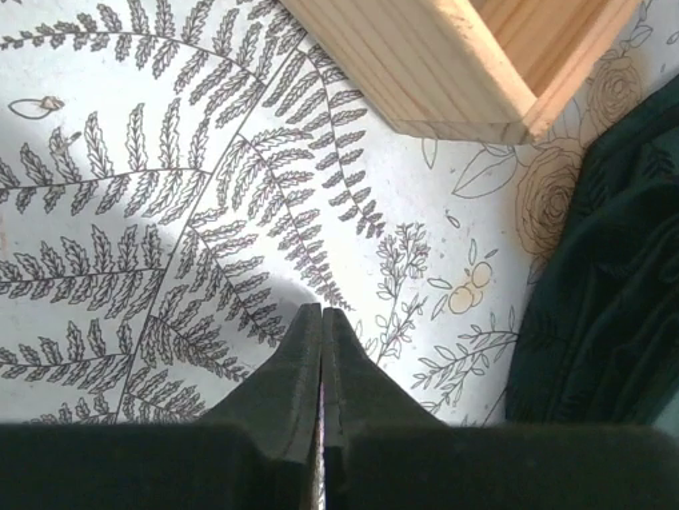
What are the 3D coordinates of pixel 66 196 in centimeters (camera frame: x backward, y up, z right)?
(-12.0, 1.2, -5.8)

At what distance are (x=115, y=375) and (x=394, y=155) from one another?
0.295 feet

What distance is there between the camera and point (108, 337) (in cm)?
13.1

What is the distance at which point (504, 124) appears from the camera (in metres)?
0.115

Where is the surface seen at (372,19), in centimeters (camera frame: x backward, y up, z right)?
(-11.3, 4.7, 0.7)

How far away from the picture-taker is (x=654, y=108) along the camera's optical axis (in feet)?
0.650

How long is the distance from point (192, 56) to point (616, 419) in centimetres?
15.5

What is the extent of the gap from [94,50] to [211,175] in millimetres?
36

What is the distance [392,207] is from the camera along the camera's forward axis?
0.160 meters

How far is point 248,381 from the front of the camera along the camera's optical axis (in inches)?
3.76

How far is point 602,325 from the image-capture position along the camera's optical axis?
0.179 meters

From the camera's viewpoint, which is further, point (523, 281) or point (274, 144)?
point (523, 281)

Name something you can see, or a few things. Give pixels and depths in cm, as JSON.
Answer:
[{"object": "tray", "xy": [406, 24], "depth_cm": 10.7}]

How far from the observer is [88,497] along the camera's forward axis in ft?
0.102

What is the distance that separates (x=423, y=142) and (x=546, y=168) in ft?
0.162

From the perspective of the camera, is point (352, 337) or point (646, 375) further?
point (646, 375)

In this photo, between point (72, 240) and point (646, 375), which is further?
point (646, 375)

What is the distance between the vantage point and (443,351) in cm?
18.0
